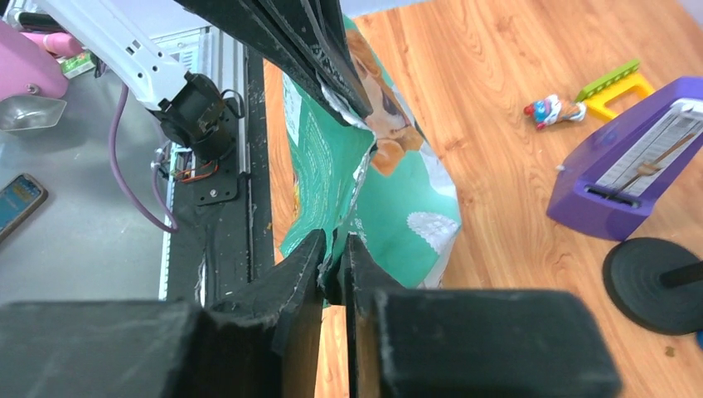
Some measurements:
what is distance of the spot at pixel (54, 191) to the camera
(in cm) approx. 59.7 centimeters
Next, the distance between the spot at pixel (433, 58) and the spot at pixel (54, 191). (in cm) approx. 68.2 centimeters
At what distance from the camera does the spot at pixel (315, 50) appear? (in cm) approx. 13.5 centimeters
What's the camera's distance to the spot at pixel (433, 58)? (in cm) approx. 60.5 centimeters
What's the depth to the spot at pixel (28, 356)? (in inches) approx. 1.2 inches
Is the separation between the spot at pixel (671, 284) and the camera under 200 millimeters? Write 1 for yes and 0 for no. 0
